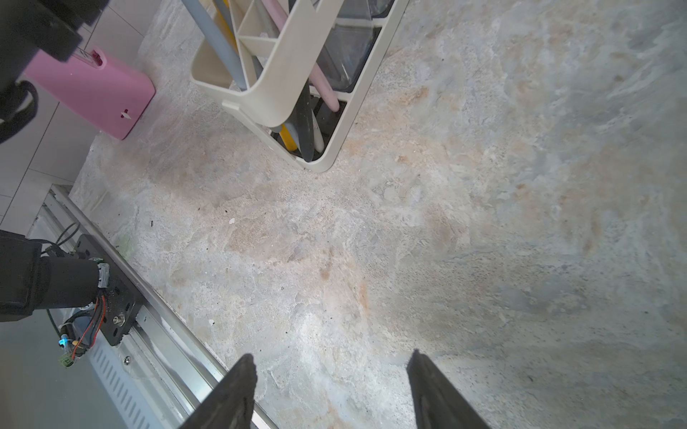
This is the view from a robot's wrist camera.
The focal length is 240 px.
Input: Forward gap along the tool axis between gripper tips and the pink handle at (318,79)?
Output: 180 millimetres
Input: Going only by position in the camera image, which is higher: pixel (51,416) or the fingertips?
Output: The fingertips
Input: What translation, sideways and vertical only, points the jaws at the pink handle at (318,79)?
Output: Left: 14 millimetres / up: 102 millimetres
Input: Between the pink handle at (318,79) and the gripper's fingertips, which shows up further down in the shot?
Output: The gripper's fingertips
